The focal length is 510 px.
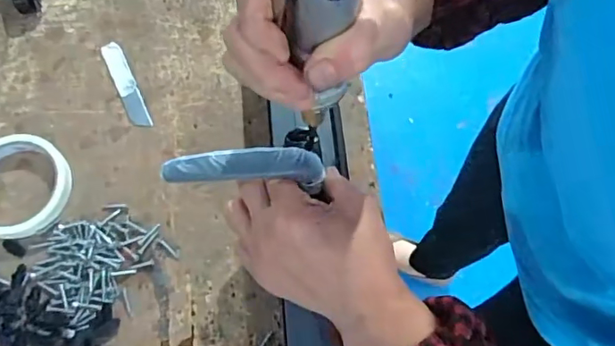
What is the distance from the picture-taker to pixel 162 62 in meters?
0.515

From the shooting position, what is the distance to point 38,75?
49.7 centimetres

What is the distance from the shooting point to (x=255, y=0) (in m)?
0.250

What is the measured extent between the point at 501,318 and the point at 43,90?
24.97 inches

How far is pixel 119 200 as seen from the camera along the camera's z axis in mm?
460

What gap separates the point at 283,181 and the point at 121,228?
0.587 feet

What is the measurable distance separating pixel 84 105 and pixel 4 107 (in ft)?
0.252

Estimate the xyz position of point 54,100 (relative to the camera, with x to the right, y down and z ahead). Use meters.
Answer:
(-0.251, -0.072, 0.488)

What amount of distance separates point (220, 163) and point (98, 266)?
0.172 metres

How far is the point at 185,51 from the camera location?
523 millimetres

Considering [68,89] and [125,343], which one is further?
[68,89]

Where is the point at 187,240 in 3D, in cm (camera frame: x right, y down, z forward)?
(-10.8, 6.0, 45.6)

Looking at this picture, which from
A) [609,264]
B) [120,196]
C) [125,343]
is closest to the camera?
[609,264]

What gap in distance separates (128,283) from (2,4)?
0.339 metres

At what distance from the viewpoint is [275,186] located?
35.4 centimetres

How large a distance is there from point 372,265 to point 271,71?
14.4cm

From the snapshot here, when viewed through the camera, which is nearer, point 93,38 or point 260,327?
point 260,327

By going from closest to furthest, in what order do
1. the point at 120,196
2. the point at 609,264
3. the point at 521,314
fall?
the point at 609,264
the point at 120,196
the point at 521,314

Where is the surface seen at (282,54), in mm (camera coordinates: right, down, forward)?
(-13, -61, 263)

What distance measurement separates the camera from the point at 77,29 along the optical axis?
519mm

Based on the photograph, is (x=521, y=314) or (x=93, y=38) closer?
(x=93, y=38)

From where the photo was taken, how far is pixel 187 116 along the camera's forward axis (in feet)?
1.624

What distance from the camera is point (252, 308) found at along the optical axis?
1.449 ft
